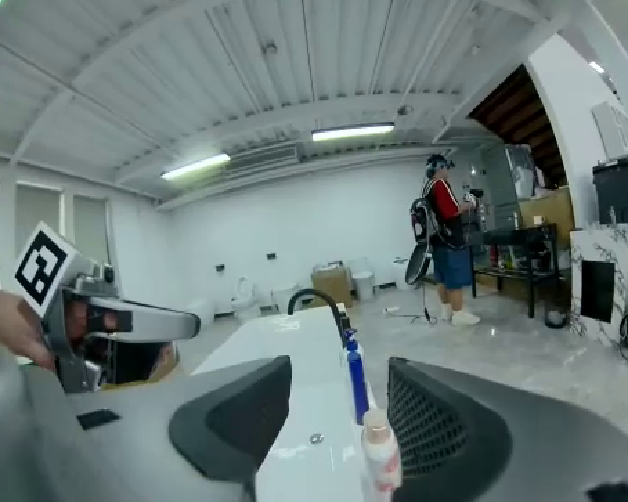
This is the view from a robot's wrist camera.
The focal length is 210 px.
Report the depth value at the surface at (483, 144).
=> Roughly 3362 millimetres.
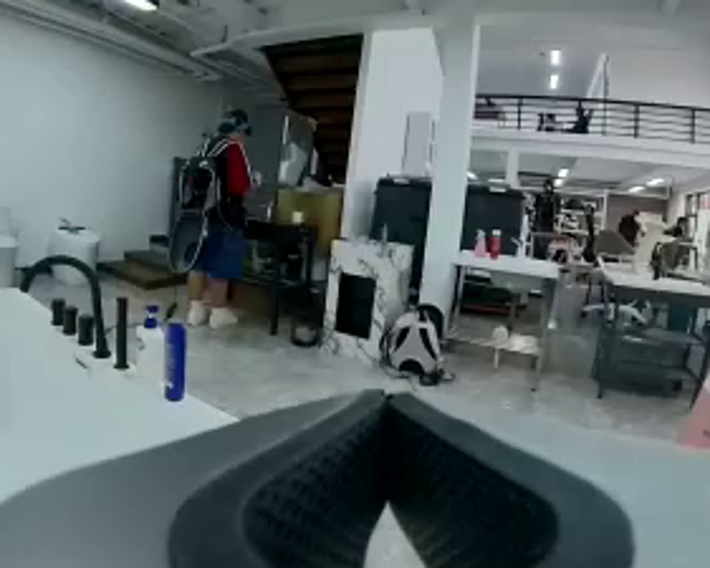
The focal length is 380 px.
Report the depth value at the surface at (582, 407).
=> Roughly 2136 millimetres.
